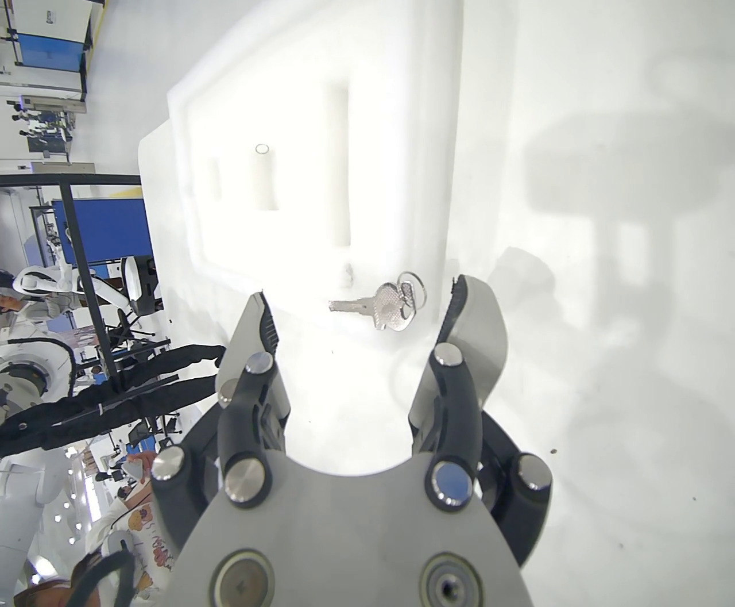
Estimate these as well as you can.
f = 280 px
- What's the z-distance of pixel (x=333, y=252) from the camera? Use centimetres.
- 18.2cm.
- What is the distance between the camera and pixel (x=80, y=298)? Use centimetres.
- 286.9cm.
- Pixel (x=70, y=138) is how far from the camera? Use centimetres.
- 479.6cm.
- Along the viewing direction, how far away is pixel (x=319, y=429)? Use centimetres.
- 30.6cm.
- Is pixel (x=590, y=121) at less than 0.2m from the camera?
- Yes.
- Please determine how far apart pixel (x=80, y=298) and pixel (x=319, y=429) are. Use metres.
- 3.868m.
